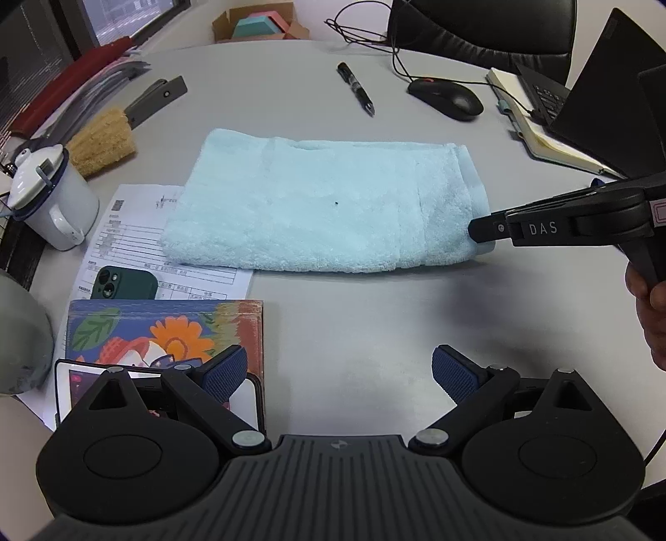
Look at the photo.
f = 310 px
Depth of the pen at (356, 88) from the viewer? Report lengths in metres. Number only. 0.369
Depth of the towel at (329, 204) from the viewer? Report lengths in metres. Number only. 0.272
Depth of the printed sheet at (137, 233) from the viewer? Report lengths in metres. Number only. 0.279
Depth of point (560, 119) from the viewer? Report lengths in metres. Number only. 0.297
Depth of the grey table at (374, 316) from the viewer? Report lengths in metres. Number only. 0.250
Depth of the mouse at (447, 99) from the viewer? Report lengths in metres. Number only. 0.345
